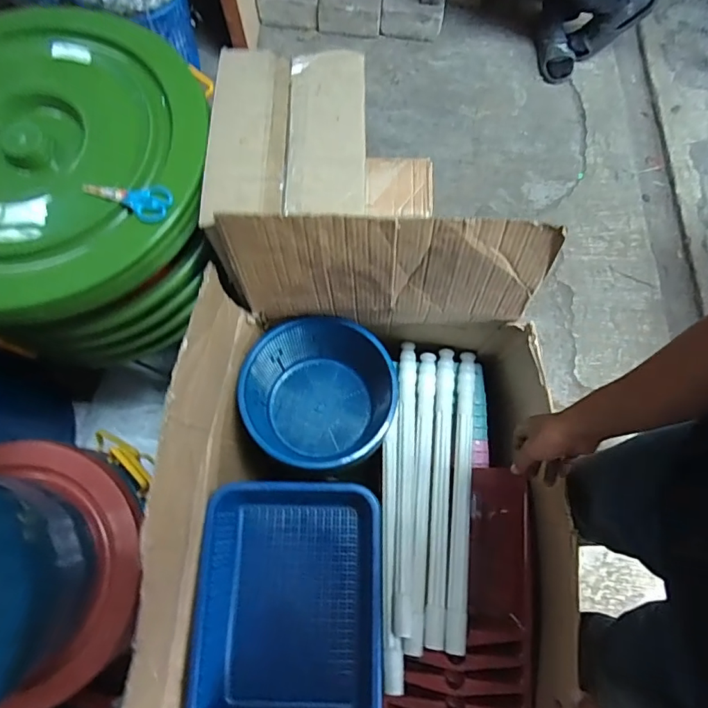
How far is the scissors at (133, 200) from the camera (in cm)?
63.9
